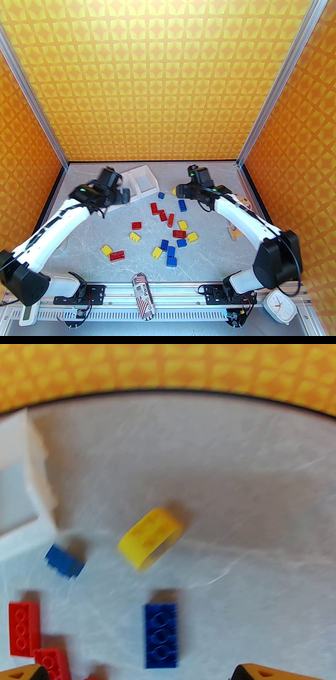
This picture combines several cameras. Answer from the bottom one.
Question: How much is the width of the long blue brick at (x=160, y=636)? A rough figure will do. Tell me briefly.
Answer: Probably around 0.03 meters.

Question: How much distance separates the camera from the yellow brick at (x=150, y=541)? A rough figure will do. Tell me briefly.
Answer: Approximately 0.24 meters.

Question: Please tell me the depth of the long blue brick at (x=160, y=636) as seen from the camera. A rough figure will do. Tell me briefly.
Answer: Its depth is about 0.24 meters.

